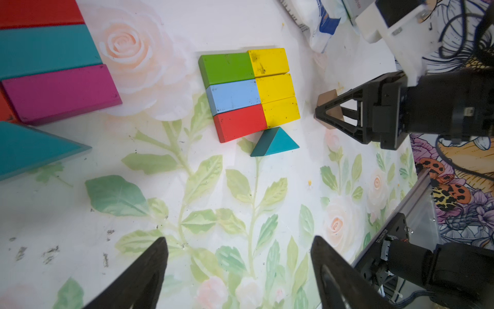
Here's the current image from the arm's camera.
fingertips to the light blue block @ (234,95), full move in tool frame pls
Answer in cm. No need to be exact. 1 left / 5 up / 14 forward
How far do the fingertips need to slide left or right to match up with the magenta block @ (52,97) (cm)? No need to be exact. 14 left
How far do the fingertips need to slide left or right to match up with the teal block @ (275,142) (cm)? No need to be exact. 4 right
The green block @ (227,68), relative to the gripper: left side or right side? left
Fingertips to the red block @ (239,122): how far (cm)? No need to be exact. 13
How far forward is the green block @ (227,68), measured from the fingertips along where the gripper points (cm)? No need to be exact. 15
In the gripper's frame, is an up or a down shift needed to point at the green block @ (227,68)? up
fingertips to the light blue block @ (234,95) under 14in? yes
